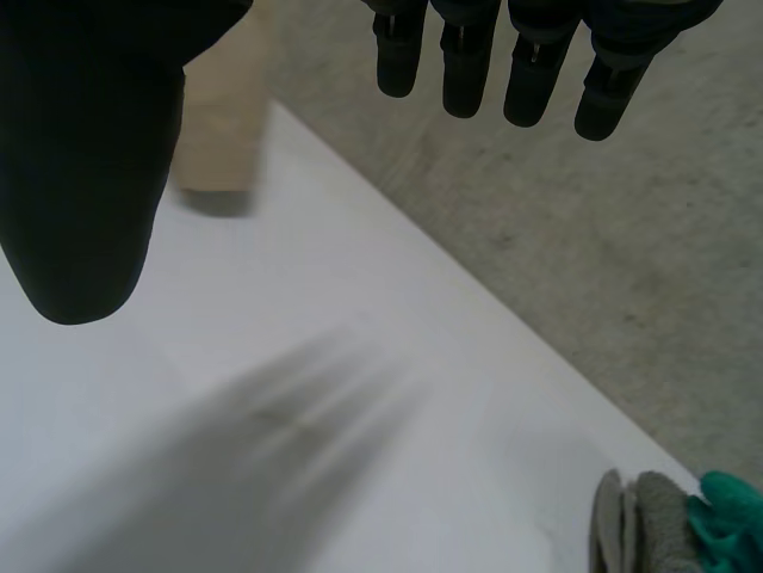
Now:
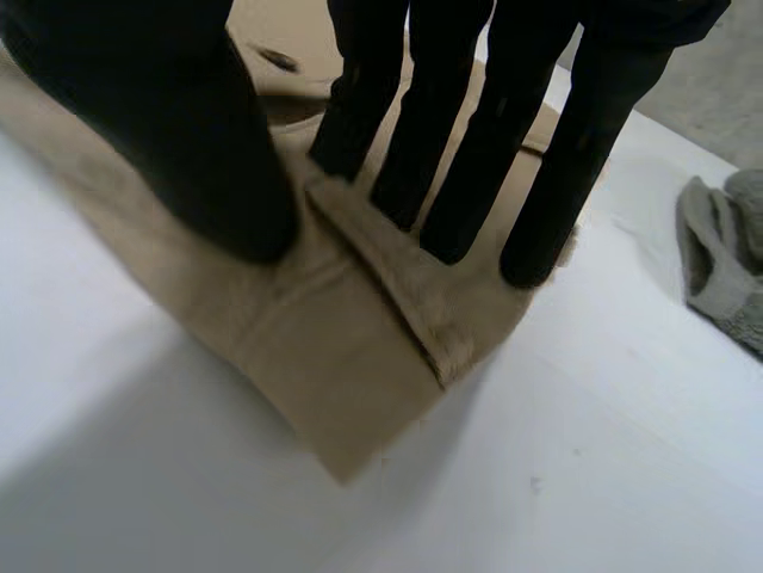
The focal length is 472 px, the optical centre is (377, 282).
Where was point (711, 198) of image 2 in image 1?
[621, 501]
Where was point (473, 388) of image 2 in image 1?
out of view
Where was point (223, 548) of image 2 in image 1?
out of view
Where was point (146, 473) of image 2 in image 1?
out of view
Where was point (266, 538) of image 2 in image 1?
out of view
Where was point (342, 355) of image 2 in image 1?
out of view
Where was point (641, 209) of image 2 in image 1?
[563, 504]
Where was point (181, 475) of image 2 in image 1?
out of view
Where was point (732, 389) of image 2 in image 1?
out of view
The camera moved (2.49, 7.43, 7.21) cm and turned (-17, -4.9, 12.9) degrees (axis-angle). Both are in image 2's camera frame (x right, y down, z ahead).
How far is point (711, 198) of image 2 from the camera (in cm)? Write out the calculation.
In image 1: (621, 501)
Lens distortion: small
Corrected for the turn = (621, 501) rotated by (17, 4.9, -12.9) degrees = (682, 294)
Shift in y = 294 - 198 = 96 px
Pixels from centre = 294 - 282 = 12 px
Depth = (focal length * move down - pixels from centre * move ahead) / shift = (472 * 7.43 - 12 * 7.21) / 96 = (3506.96 - 86.52) / 96 = 3420.44 / 96 = 35.6 cm
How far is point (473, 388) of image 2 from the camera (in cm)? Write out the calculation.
In image 1: out of view, so can't triangulate
Depth: about 15.5 cm
